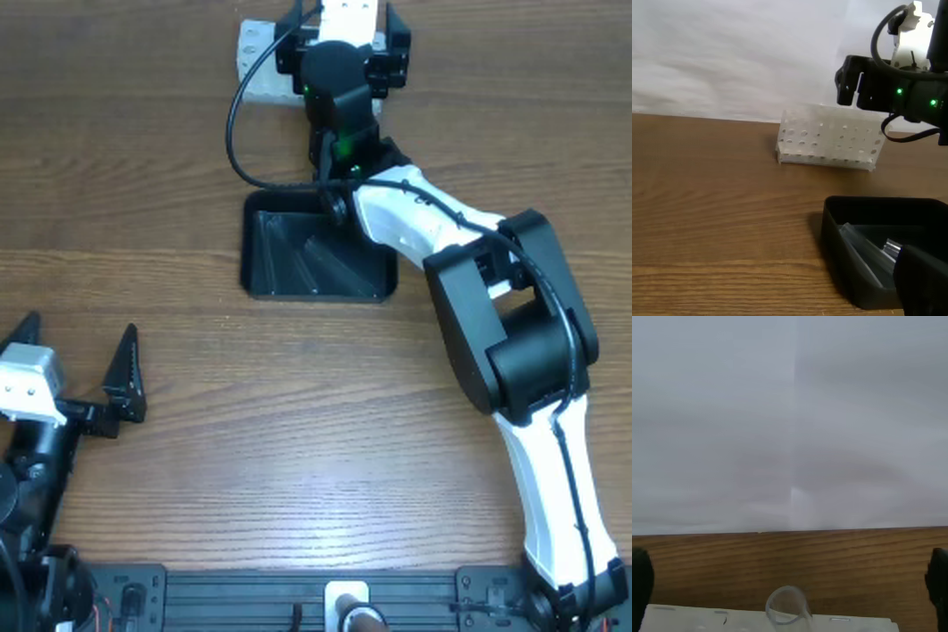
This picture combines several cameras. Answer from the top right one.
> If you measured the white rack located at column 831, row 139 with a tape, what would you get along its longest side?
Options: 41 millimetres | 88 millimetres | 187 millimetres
187 millimetres
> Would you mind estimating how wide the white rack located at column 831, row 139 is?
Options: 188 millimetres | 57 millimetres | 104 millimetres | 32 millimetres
104 millimetres
